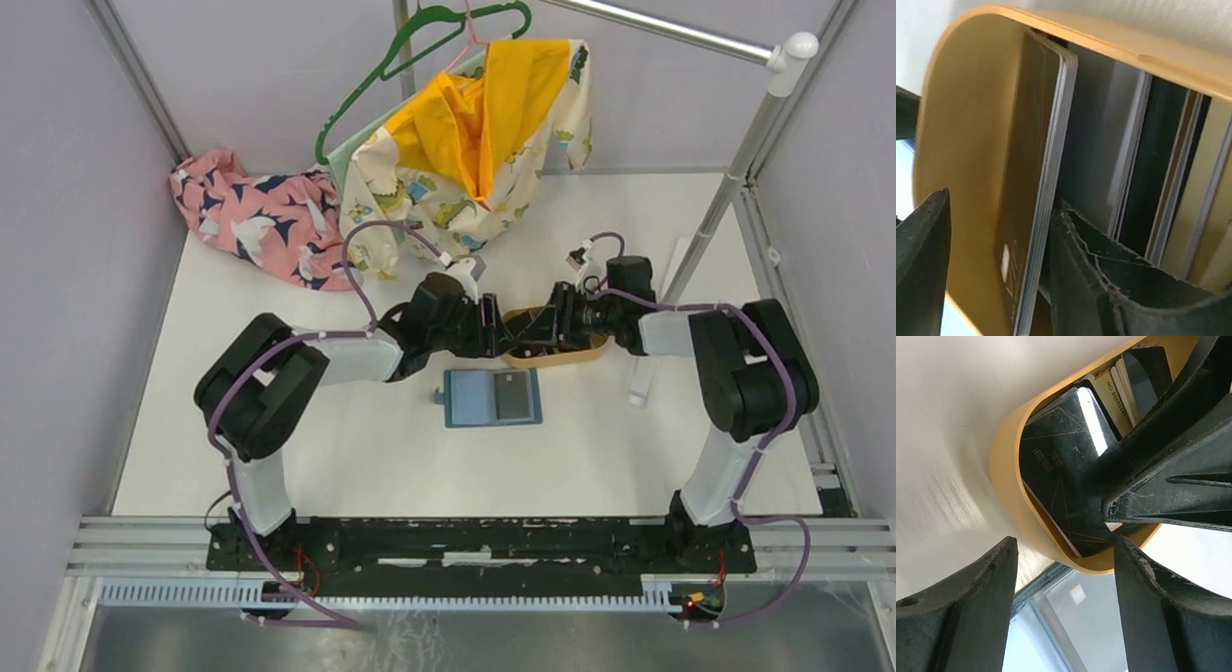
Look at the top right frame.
From the camera's viewpoint, is the tray wall at <972, 144> closer in than pixel <1114, 227>? Reply YES or NO. NO
Say the depth of pixel <958, 145>. Report lengths in centimetres. 17 cm
Could you estimate how far pixel <1139, 74> is from the camera? Report lengths in centimetres. 12 cm
Tell me the distance from the viewpoint to pixel <1184, 78>. Report lengths in centimetres. 9 cm
Now find how far the tray wall at <972, 144> is from pixel <1001, 100>. Report lengths in centimetres. 2 cm
